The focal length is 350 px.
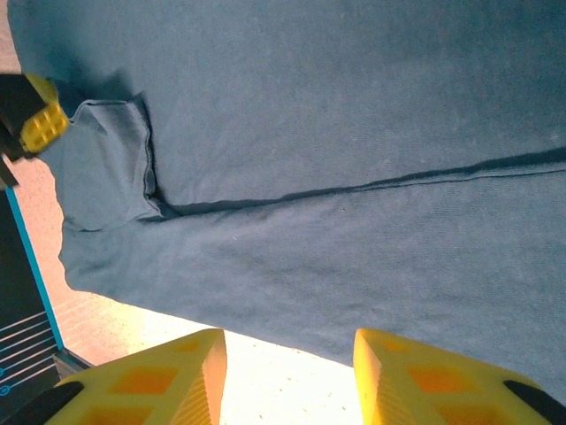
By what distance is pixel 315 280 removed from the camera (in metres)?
0.216

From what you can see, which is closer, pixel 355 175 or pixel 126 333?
pixel 355 175

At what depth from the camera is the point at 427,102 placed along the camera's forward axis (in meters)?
0.153

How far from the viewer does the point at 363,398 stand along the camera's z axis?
0.277ft

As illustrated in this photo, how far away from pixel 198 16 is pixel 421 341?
0.239m

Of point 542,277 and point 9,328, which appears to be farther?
point 9,328

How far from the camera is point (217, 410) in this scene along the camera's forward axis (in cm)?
8.3

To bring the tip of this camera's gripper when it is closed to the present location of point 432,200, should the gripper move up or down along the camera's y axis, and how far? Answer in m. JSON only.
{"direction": "up", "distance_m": 0.042}

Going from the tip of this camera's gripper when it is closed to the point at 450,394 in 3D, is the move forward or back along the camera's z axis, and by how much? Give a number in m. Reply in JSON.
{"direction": "back", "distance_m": 0.034}

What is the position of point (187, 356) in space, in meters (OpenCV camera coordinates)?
(-0.020, 0.030, 0.073)

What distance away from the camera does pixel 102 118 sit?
268 mm

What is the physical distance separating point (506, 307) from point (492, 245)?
3.0 cm

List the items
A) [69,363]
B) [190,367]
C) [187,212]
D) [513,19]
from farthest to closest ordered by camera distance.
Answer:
1. [69,363]
2. [187,212]
3. [513,19]
4. [190,367]

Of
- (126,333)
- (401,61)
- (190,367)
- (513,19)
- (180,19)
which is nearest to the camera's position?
(190,367)

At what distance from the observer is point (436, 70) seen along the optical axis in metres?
0.147

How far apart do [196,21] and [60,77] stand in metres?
0.227

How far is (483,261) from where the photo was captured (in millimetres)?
156

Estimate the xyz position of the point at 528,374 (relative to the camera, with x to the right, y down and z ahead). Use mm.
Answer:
(112, 72, 157)

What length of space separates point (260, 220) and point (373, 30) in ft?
0.420

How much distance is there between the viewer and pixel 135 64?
277 mm

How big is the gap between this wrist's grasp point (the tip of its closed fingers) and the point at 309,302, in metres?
0.133

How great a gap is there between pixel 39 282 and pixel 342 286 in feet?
2.249

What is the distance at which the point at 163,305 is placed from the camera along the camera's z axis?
34.7 cm

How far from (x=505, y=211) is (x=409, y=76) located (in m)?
0.072

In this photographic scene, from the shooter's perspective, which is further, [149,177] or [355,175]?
[149,177]

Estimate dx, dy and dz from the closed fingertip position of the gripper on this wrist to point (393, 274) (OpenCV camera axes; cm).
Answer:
(5.6, -0.4, 9.1)

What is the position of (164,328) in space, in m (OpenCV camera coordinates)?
(-0.127, 0.118, 0.365)
